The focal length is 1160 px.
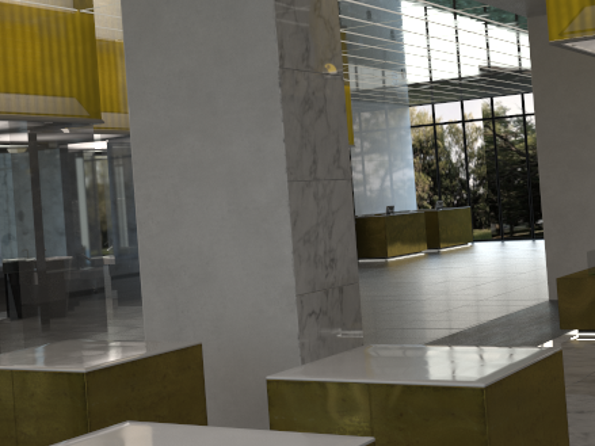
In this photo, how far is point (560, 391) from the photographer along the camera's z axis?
7750 millimetres

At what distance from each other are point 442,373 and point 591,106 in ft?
55.6

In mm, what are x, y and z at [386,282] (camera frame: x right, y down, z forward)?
(2100, 1482, 30093)

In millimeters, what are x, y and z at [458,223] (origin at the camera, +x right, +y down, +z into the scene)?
(5960, -16, 47030)

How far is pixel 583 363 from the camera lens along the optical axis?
49.3 feet

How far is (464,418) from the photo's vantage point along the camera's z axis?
257 inches

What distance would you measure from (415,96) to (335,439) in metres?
42.3

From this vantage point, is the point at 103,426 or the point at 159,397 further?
the point at 159,397

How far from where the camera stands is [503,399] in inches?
266

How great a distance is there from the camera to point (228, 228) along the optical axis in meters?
10.6

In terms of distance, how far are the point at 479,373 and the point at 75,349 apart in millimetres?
3338

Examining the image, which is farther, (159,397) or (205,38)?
(205,38)

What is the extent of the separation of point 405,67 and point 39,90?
698 inches

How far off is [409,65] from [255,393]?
2569cm

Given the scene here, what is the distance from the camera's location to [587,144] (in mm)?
23049

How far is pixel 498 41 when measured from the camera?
31.2 m

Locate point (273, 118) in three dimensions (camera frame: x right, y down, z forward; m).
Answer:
(-0.23, -0.92, 10.37)

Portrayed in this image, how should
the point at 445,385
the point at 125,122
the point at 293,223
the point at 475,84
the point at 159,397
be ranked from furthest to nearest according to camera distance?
1. the point at 475,84
2. the point at 125,122
3. the point at 293,223
4. the point at 159,397
5. the point at 445,385

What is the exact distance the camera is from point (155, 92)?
1089 centimetres

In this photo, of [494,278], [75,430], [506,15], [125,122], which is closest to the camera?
[75,430]

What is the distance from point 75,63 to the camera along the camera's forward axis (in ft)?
67.3

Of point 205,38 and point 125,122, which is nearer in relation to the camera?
point 205,38

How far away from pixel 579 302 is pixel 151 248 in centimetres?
851
